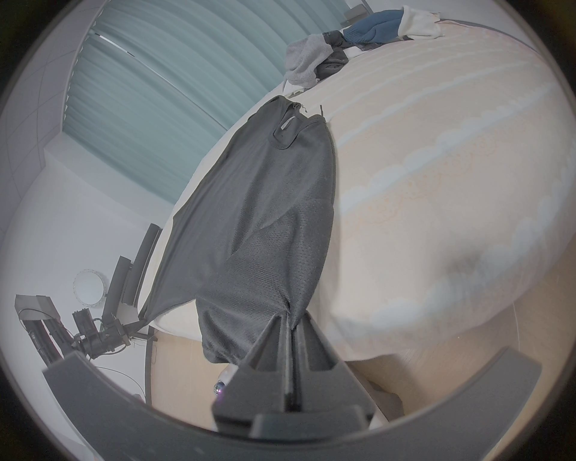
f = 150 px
- camera depth of the point at [400, 235]: 7.1 centimeters
- Distance (the point at [365, 125], the point at [368, 164]): 5.9 centimeters
- point-to-point distance the point at [291, 236]–the point at [400, 235]: 6.7 centimeters
- the point at [182, 147] distance to camera: 147.5 centimeters
